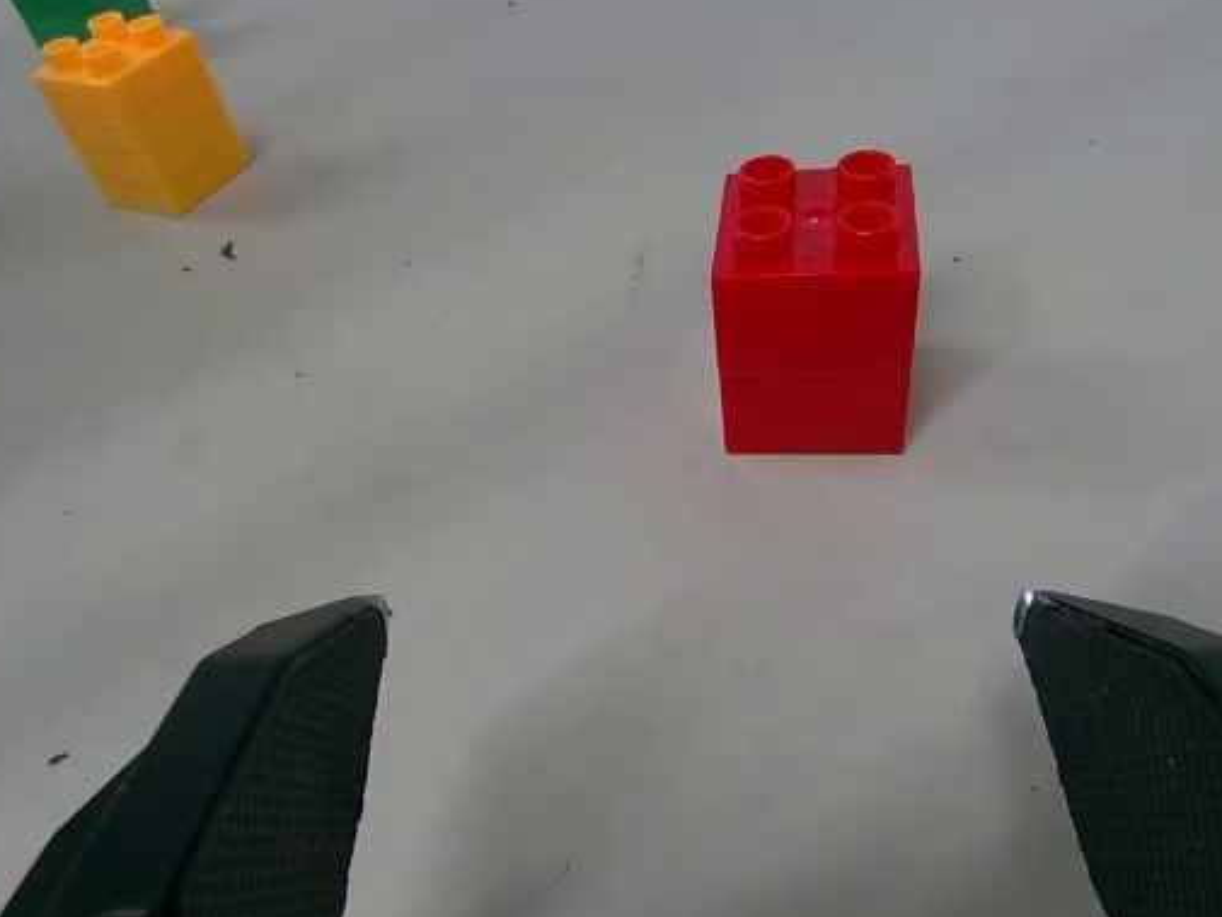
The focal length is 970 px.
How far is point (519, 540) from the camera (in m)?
0.152
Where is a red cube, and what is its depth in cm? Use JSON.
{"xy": [814, 279], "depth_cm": 13.6}
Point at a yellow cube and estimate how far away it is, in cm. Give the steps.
Location: (131, 97)
Edges: (77, 148), (211, 77)
Apparent size = √((211 − 77)² + (148 − 77)²) = 152 px
Real size ≈ 3.9 cm
Distance = focal length × real size ÷ apparent size = 970 × 3.9 ÷ 152 = 24.9 cm
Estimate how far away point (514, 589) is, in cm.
14.5
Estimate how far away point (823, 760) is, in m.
0.122
